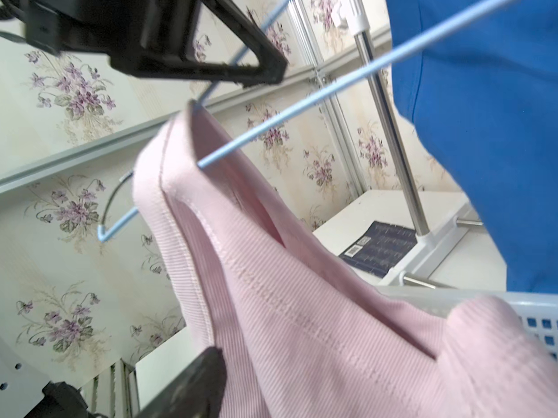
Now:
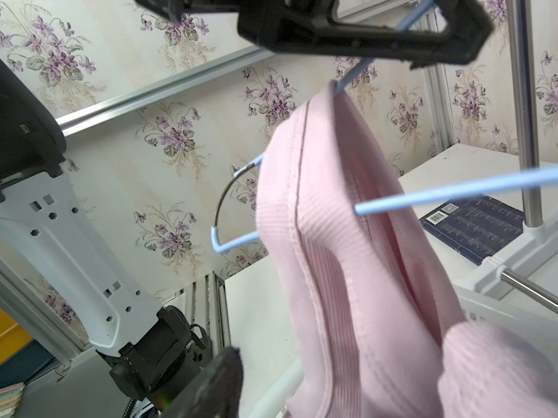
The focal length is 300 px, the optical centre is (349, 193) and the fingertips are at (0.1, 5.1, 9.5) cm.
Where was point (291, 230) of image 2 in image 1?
[158, 192]
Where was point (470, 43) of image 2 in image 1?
[274, 70]
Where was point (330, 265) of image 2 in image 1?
[193, 219]
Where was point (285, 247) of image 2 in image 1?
[155, 210]
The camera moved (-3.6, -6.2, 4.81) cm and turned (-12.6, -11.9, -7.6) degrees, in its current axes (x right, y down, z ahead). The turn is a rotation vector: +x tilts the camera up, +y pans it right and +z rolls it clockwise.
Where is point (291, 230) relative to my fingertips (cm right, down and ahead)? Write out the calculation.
In image 1: (158, 192)
Lens distortion: small
Corrected for the turn = (158, 192) rotated by (12.6, 11.9, 7.6) degrees = (238, 108)
Parallax in y = 108 - 230 = -122 px
Pixels from centre = 108 - 193 = -85 px
Depth = (focal length * move down - pixels from centre * move ahead) / parallax = (300 * (-6.2) - (-85) * 4.81) / (-122) = (-1860 - (-408.85)) / (-122) = -1451.15 / (-122) = 11.9 cm
Right of the camera = (x - centre x) * depth / focal length = (291 - 349) * 11.9 / 300 = -2.3 cm
Down from the camera = (y - centre y) * depth / focal length = (230 - 193) * 11.9 / 300 = 1.5 cm
Offset = (right, down, depth) - fingertips = (-2.3, 1.5, 11.9) - (0.1, 5.1, 9.5) = (-2.4, -3.6, 2.4) cm
Between the fingers? no
